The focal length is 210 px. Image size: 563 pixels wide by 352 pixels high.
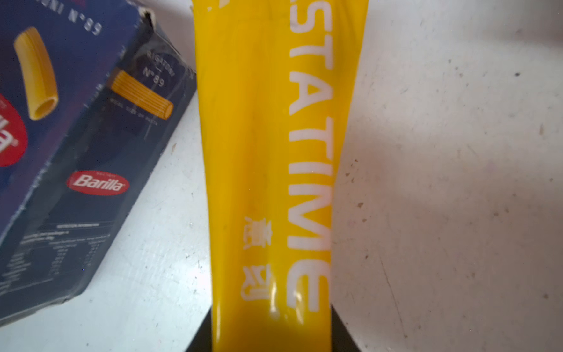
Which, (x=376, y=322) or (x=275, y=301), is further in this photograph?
(x=376, y=322)

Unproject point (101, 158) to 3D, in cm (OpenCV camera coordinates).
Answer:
(-11.1, -1.0, 12.4)

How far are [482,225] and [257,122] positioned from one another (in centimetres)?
15.0

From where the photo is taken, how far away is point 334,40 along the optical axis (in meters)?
0.079

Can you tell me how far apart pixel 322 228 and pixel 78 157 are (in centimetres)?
13.7

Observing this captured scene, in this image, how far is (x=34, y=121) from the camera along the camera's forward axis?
0.356 ft

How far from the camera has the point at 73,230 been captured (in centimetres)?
12.7

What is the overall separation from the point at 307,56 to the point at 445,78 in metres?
0.126

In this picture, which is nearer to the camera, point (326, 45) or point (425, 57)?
point (326, 45)

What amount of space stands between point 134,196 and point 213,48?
0.436 ft

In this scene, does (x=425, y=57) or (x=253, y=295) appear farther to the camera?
(x=425, y=57)

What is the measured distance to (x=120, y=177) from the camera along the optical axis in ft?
0.462

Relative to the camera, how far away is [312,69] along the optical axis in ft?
0.244

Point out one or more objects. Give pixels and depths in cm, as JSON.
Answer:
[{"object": "yellow bag", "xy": [271, 178], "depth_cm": 6.9}, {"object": "bench", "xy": [453, 145], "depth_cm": 14.4}]

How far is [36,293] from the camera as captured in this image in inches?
4.83

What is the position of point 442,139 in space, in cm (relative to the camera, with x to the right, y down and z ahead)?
(10.3, -2.2, 14.5)

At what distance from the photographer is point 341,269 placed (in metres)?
0.144

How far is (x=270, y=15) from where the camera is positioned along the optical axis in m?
0.081
